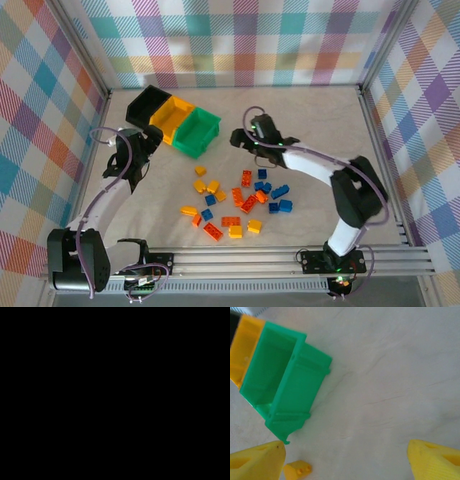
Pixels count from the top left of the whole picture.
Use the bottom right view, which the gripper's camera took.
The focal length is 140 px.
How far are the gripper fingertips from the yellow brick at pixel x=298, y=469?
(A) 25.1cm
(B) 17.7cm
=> (B) 17.7cm
